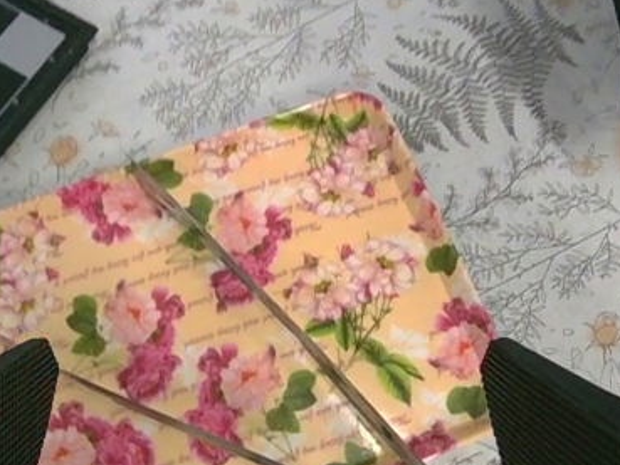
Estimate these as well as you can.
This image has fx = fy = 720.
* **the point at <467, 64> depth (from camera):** 46 cm
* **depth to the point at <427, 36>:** 47 cm
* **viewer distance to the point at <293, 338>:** 40 cm
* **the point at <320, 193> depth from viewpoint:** 43 cm
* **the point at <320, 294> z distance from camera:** 40 cm
